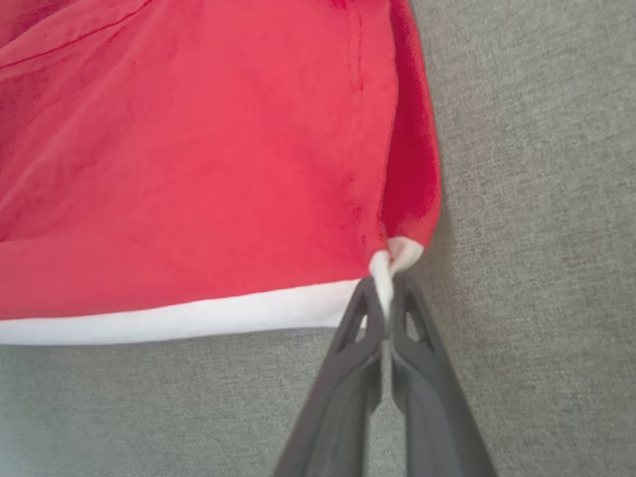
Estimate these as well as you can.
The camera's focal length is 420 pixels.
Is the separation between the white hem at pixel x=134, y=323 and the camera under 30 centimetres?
yes

